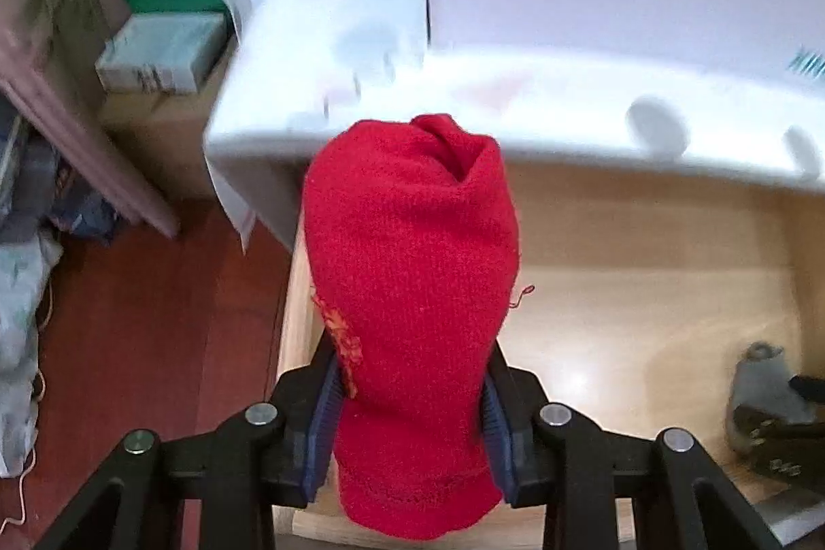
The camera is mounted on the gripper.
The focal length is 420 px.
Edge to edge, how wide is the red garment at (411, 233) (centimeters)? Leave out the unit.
3.9
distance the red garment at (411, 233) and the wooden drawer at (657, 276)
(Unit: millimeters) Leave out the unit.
270
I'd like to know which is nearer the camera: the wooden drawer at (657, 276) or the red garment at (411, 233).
red garment
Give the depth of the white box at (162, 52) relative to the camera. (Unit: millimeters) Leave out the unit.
488
